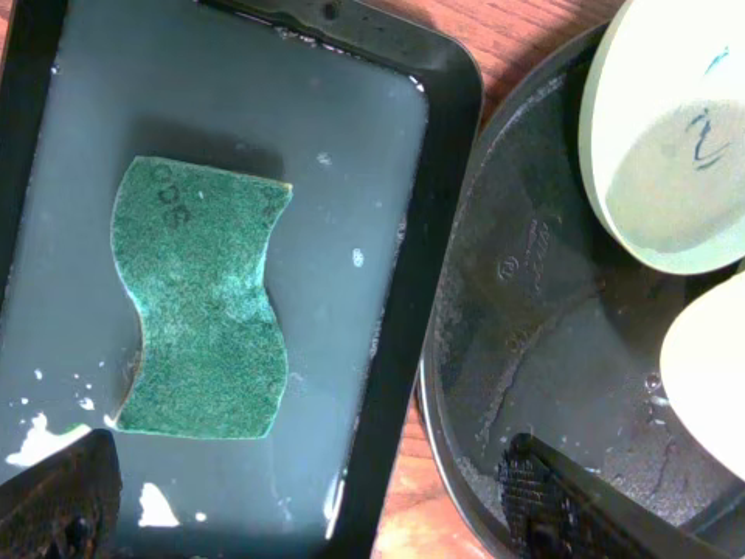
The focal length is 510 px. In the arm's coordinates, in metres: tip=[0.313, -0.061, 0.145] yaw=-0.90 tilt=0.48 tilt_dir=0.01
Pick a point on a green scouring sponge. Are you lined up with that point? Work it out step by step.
Green scouring sponge: at (200, 295)
Where the gripper would land: (217, 334)
Error right in the image ≈ -0.007 m
Error up in the image ≈ 0.017 m
Image right, in the arm's axes = (cos(yaw), sin(yaw)) = (cos(-0.90), sin(-0.90)) = (0.622, -0.783)
Image up, in the arm's axes = (-sin(yaw), cos(yaw)) = (0.783, 0.622)
Move = error right × image right + error up × image up = -0.007 × (0.622, -0.783) + 0.017 × (0.783, 0.622) = (0.009, 0.016) m
Target = tip + move = (0.313, -0.061) + (0.009, 0.016) = (0.322, -0.045) m
Length of the move = √(0.009² + 0.016²) = 0.018 m
Lined up (within 0.02 m)? 0.018 < 0.02, so yes
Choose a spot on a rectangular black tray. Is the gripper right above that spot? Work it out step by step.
Rectangular black tray: at (432, 204)
Where the gripper would land: (217, 334)
Error right in the image ≈ 0.105 m
Error up in the image ≈ 0.060 m
Image right, in the arm's axes = (cos(yaw), sin(yaw)) = (cos(-0.90), sin(-0.90)) = (0.622, -0.783)
Image up, in the arm's axes = (-sin(yaw), cos(yaw)) = (0.783, 0.622)
Move = error right × image right + error up × image up = 0.105 × (0.622, -0.783) + 0.060 × (0.783, 0.622) = (0.112, -0.045) m
Target = tip + move = (0.313, -0.061) + (0.112, -0.045) = (0.425, -0.106) m
Length of the move = √(0.112² + (-0.045)²) = 0.121 m
Lined up (within 0.02 m)? 0.121 ≥ 0.02, so no
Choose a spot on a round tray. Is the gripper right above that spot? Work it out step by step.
Round tray: at (540, 312)
Where the gripper would land: (217, 334)
Error right in the image ≈ 0.187 m
Error up in the image ≈ 0.001 m
Image right, in the arm's axes = (cos(yaw), sin(yaw)) = (cos(-0.90), sin(-0.90)) = (0.622, -0.783)
Image up, in the arm's axes = (-sin(yaw), cos(yaw)) = (0.783, 0.622)
Move = error right × image right + error up × image up = 0.187 × (0.622, -0.783) + 0.001 × (0.783, 0.622) = (0.117, -0.146) m
Target = tip + move = (0.313, -0.061) + (0.117, -0.146) = (0.430, -0.207) m
Length of the move = √(0.117² + (-0.146)²) = 0.187 m
Lined up (within 0.02 m)? 0.187 ≥ 0.02, so no
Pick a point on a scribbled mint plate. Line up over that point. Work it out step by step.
Scribbled mint plate: at (688, 131)
Where the gripper would land: (217, 334)
Error right in the image ≈ 0.274 m
Error up in the image ≈ 0.108 m
Image right, in the arm's axes = (cos(yaw), sin(yaw)) = (cos(-0.90), sin(-0.90)) = (0.622, -0.783)
Image up, in the arm's axes = (-sin(yaw), cos(yaw)) = (0.783, 0.622)
Move = error right × image right + error up × image up = 0.274 × (0.622, -0.783) + 0.108 × (0.783, 0.622) = (0.255, -0.147) m
Target = tip + move = (0.313, -0.061) + (0.255, -0.147) = (0.568, -0.208) m
Length of the move = √(0.255² + (-0.147)²) = 0.294 m
Already lined up (within 0.02 m)? 0.294 ≥ 0.02, so no
